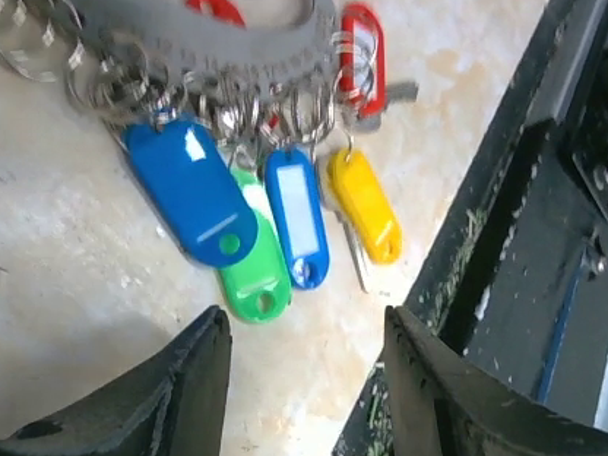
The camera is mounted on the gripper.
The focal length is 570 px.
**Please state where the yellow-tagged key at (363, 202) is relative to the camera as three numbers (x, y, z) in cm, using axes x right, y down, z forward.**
[2.2, -1.7, 21.1]

